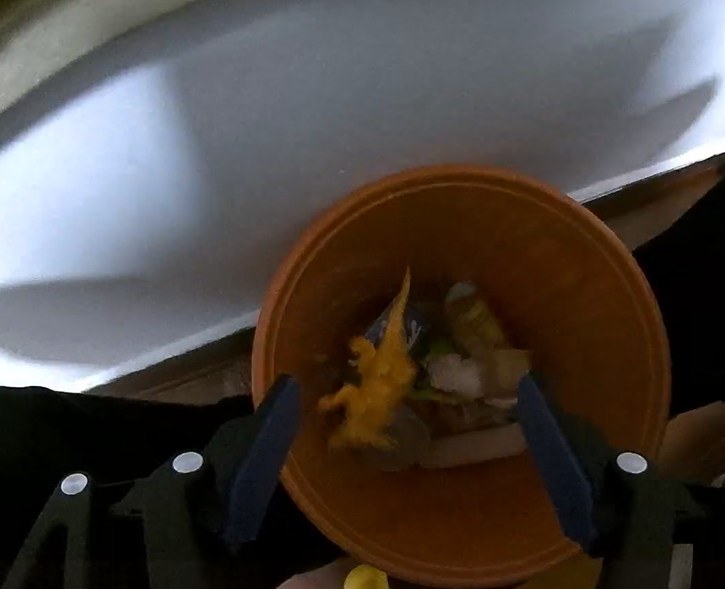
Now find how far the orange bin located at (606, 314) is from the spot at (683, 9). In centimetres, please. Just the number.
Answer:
20.3
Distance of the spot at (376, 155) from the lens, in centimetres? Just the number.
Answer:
19.7
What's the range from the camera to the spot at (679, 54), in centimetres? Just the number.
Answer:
16.0
